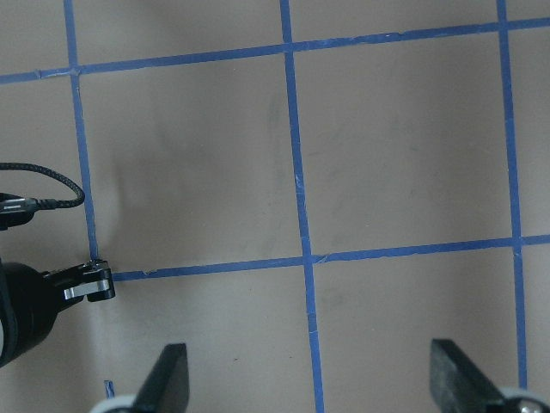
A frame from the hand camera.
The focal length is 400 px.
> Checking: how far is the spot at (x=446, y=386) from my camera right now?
13.1 centimetres
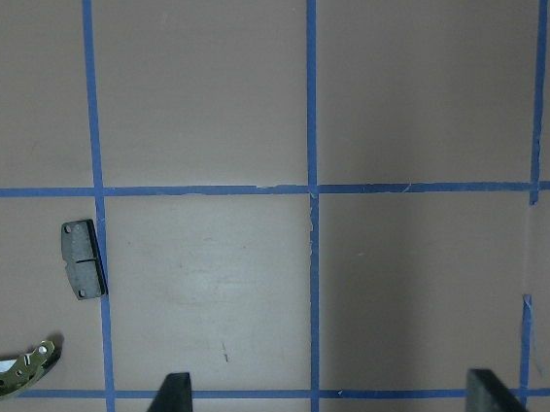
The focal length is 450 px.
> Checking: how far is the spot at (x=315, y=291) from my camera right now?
50.7 centimetres
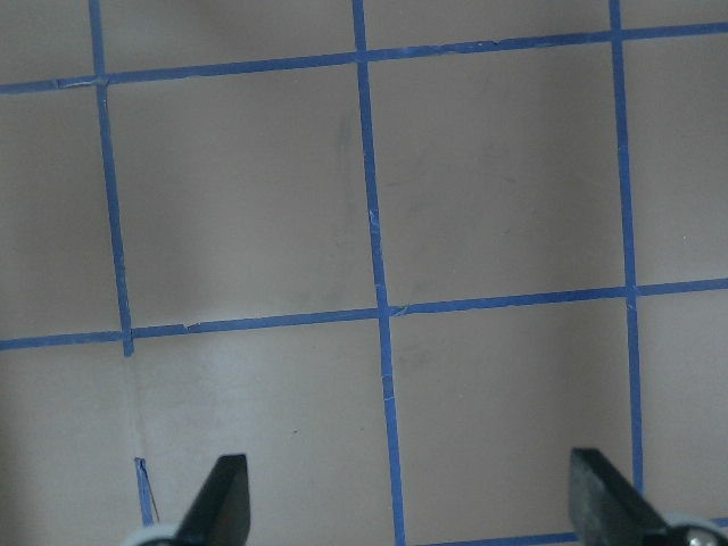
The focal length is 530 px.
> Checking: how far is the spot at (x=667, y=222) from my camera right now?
50.4 centimetres
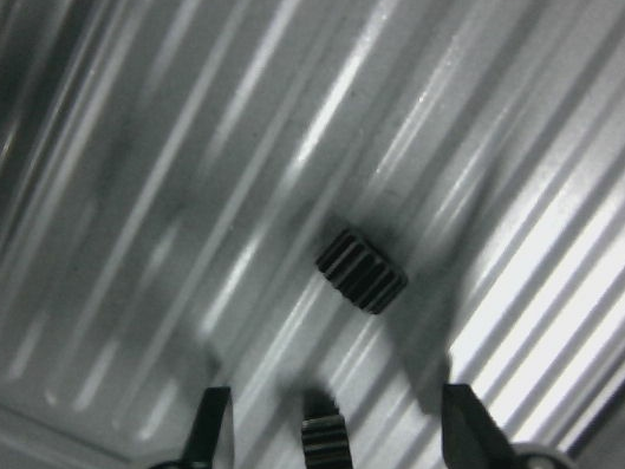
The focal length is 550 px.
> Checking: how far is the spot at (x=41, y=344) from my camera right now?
15.2 centimetres
